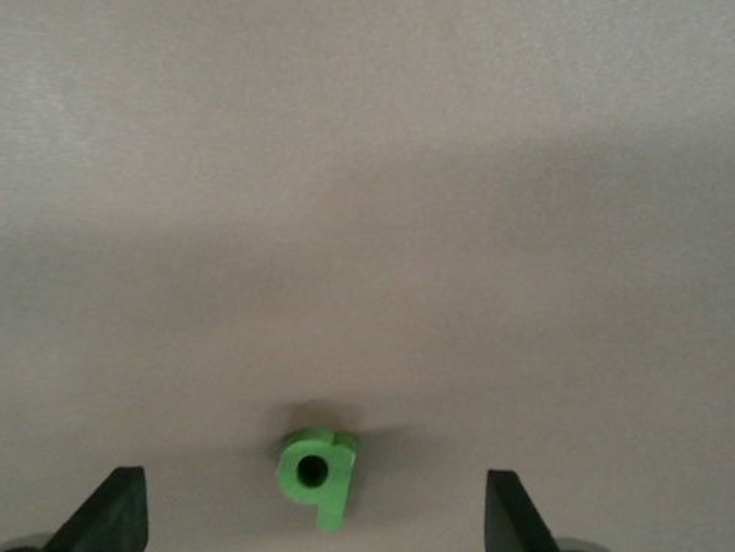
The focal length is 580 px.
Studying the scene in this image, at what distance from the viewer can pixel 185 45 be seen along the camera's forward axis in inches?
6.36

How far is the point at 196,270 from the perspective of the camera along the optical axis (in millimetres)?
175

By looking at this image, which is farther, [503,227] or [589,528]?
[589,528]

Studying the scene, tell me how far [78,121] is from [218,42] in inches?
1.85

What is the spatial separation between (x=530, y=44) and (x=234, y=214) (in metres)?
0.097

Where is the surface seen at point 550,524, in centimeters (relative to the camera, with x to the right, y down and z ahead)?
(6.2, 8.5, 19.6)

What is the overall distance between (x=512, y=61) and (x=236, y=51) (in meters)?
0.078

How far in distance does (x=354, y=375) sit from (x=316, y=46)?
0.099m

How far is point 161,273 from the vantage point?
0.175 meters

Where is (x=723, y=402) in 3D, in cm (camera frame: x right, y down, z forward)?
(11.6, 4.1, 18.9)

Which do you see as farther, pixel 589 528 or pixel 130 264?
pixel 589 528

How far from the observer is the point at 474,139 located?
0.169 meters

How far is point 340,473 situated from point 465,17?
14.1cm

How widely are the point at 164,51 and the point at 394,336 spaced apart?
0.351 ft

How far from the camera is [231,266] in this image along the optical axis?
175 mm

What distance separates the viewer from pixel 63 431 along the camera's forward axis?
0.186 m

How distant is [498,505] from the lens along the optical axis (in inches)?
5.36

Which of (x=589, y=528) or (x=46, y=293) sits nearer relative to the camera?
(x=46, y=293)

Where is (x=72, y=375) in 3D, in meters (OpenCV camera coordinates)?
(-0.095, 0.032, 0.182)

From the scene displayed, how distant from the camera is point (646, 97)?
167 millimetres

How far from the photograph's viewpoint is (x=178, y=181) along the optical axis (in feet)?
0.556
